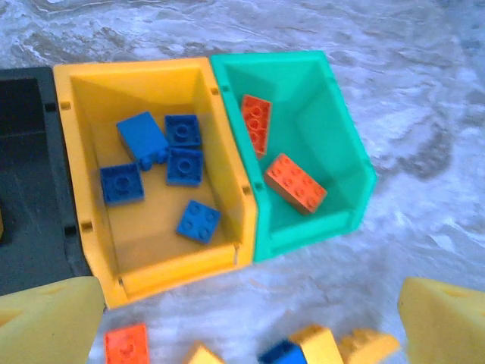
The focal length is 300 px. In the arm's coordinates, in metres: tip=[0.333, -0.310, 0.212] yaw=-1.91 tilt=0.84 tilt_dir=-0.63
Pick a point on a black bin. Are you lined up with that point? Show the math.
Black bin: pixel (23, 173)
Spot straight below the gripper: (185, 291)
Offset right in the image ~ -0.149 m
Offset up in the image ~ 0.096 m
Image right, in the arm's axes = (cos(yaw), sin(yaw)) = (cos(-1.91), sin(-1.91)) = (-0.333, -0.943)
Image up, in the arm's axes = (-sin(yaw), cos(yaw)) = (0.943, -0.333)
Move = offset right * image right + offset up * image up = -0.149 * (-0.333, -0.943) + 0.096 * (0.943, -0.333) = (0.140, 0.109) m
Target = tip + move = (0.333, -0.310) + (0.140, 0.109) = (0.473, -0.201) m
Distance to move = sqrt(0.140**2 + 0.109**2) = 0.177 m
Lined up (within 0.02 m)? 0.177 >= 0.02, so no
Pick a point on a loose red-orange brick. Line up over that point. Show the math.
Loose red-orange brick: pixel (127, 346)
Spot straight below the gripper: (185, 291)
Offset right in the image ~ -0.045 m
Offset up in the image ~ -0.041 m
Image right, in the arm's axes = (cos(yaw), sin(yaw)) = (cos(-1.91), sin(-1.91)) = (-0.333, -0.943)
Image up, in the arm's axes = (-sin(yaw), cos(yaw)) = (0.943, -0.333)
Move = offset right * image right + offset up * image up = -0.045 * (-0.333, -0.943) + (-0.041) * (0.943, -0.333) = (-0.024, 0.056) m
Target = tip + move = (0.333, -0.310) + (-0.024, 0.056) = (0.309, -0.254) m
Distance to move = sqrt((-0.024)**2 + 0.056**2) = 0.061 m
Lined up already (within 0.02 m)? 0.061 >= 0.02, so no
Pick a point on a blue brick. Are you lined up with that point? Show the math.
Blue brick: pixel (283, 353)
Spot straight below the gripper: (185, 291)
Offset right in the image ~ 0.084 m
Offset up in the image ~ -0.051 m
Image right, in the arm's axes = (cos(yaw), sin(yaw)) = (cos(-1.91), sin(-1.91)) = (-0.333, -0.943)
Image up, in the arm's axes = (-sin(yaw), cos(yaw)) = (0.943, -0.333)
Move = offset right * image right + offset up * image up = 0.084 * (-0.333, -0.943) + (-0.051) * (0.943, -0.333) = (-0.076, -0.062) m
Target = tip + move = (0.333, -0.310) + (-0.076, -0.062) = (0.257, -0.372) m
Distance to move = sqrt((-0.076)**2 + (-0.062)**2) = 0.098 m
Lined up (within 0.02 m)? 0.098 >= 0.02, so no
